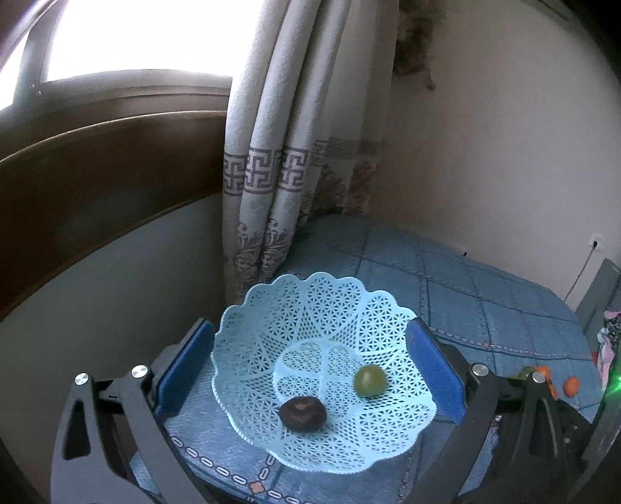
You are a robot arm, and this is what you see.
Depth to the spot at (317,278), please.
The spot at (317,278) lies at roughly 0.282 meters from the camera.

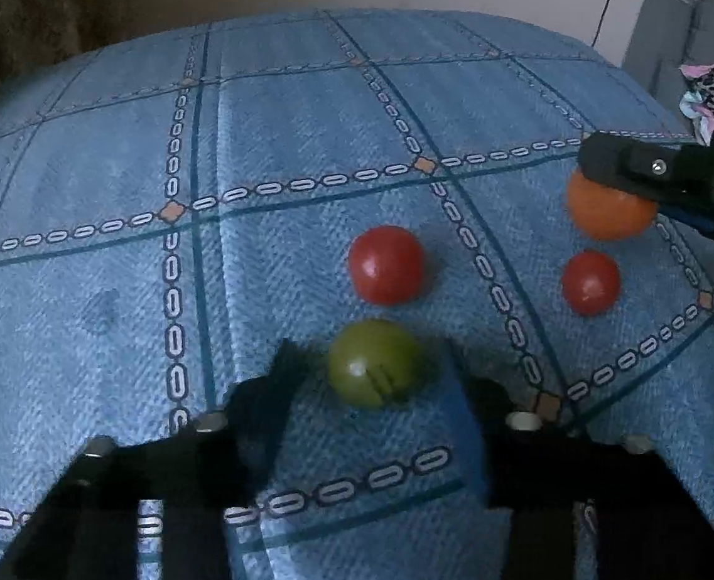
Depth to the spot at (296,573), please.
The spot at (296,573) lies at roughly 0.093 meters from the camera.

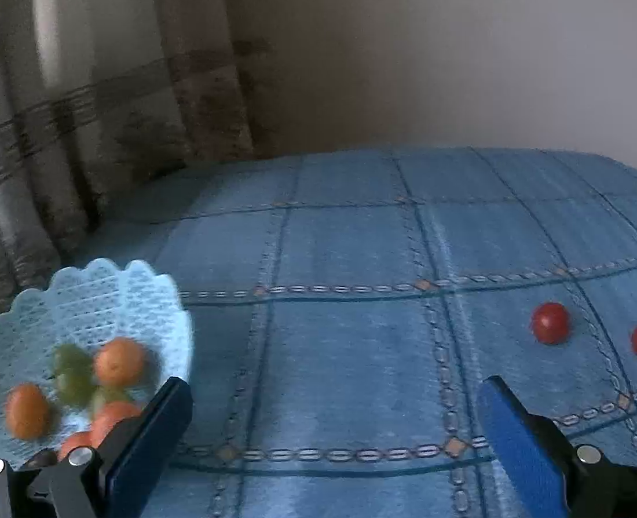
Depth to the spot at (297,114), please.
The spot at (297,114) lies at roughly 1.089 meters from the camera.

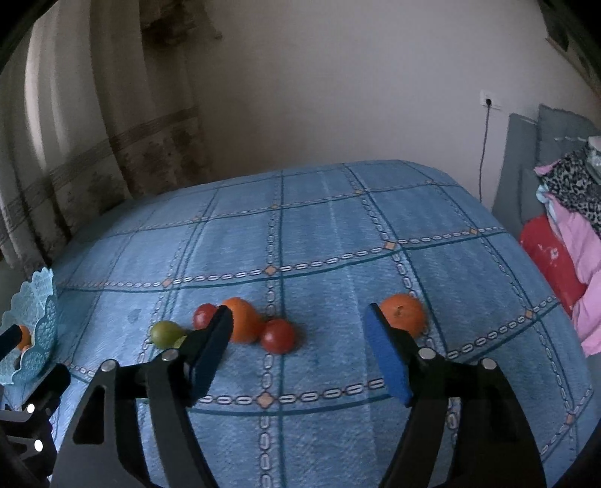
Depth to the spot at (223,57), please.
The spot at (223,57) lies at roughly 0.735 meters from the camera.

